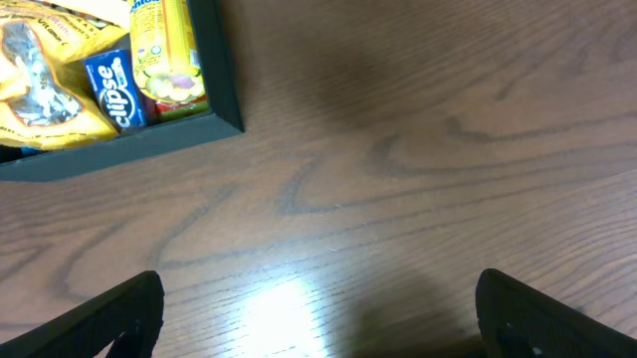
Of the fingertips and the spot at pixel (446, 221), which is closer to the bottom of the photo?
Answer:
The fingertips.
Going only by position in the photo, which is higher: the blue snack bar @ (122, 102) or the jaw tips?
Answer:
The blue snack bar @ (122, 102).
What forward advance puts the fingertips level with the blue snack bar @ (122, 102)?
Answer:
19.2 cm.
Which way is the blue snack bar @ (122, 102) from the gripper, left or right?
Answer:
Left.
